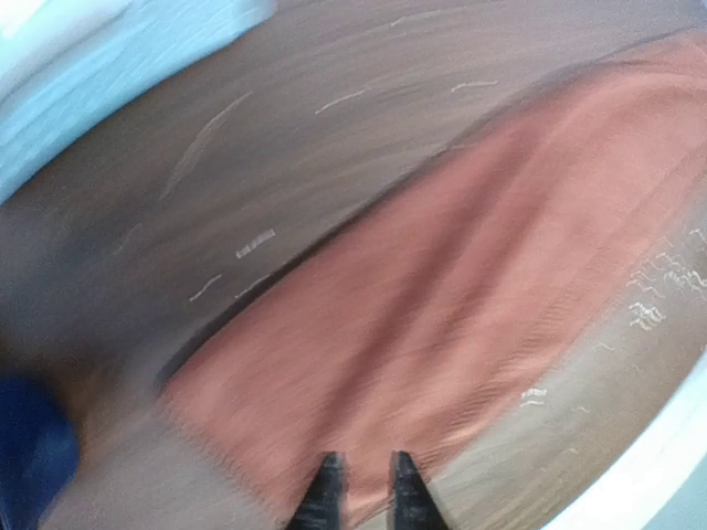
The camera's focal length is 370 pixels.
- What's the camera depth reading for the light blue basket located at <111, 77>?
a. 0.136 metres b. 0.084 metres c. 0.221 metres d. 0.052 metres
- a.
- How far off is the point at <312, 89> from the light blue basket located at <111, 77>?
a. 0.107 metres b. 0.190 metres
- a.
- What is the depth value of the point at <497, 19>?
a. 0.204 metres b. 0.434 metres
- a.
